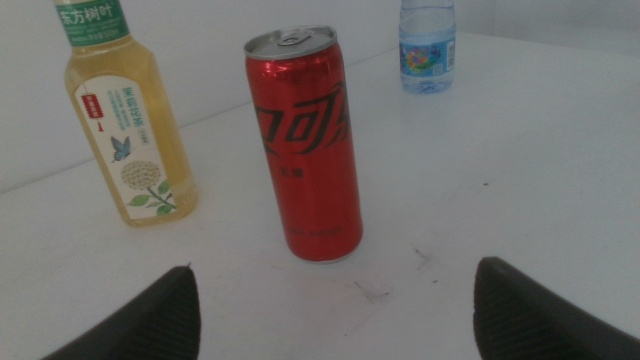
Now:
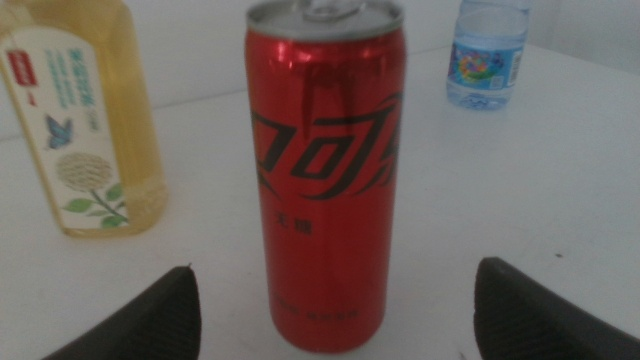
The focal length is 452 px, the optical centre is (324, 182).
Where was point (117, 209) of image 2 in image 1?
[167, 199]
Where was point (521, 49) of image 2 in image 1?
[453, 39]
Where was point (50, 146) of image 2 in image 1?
[115, 159]
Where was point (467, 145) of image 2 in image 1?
[420, 120]
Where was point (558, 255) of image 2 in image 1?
[485, 184]
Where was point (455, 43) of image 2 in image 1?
[401, 43]
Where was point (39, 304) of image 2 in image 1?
[124, 270]
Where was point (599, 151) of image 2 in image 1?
[522, 108]
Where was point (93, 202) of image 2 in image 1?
[150, 196]
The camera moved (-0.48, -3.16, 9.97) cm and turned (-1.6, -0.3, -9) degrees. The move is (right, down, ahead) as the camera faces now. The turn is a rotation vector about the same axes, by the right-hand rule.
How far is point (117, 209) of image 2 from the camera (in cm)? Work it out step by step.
Match in image 1: (167, 199)
Lens distortion: small
Without the rotation = (167, 199) rotated by (1.6, 0.3, 9) degrees = (170, 162)
Parallax in x = 170 − 117 = 53 px
Pixels from centre = 170 − 324 = -154 px
Depth = (focal length × move right − pixels from centre × move ahead) ÷ parallax = (452 × (-0.48) − (-154) × 9.97) ÷ 53 = (-216.96 − (-1535.38)) ÷ 53 = 1318.42 ÷ 53 = 24.9 cm
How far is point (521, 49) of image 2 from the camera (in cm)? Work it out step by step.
Match in image 1: (453, 39)
Lens distortion: small
Without the rotation = (453, 39) rotated by (1.6, 0.3, 9) degrees = (479, 47)
Parallax in x = 479 − 521 = -42 px
Pixels from centre = 479 − 324 = 155 px
Depth = (focal length × move right − pixels from centre × move ahead) ÷ parallax = (452 × (-0.48) − 155 × 9.97) ÷ (-42) = (-216.96 − 1545.35) ÷ (-42) = -1762.31 ÷ (-42) = 42.0 cm
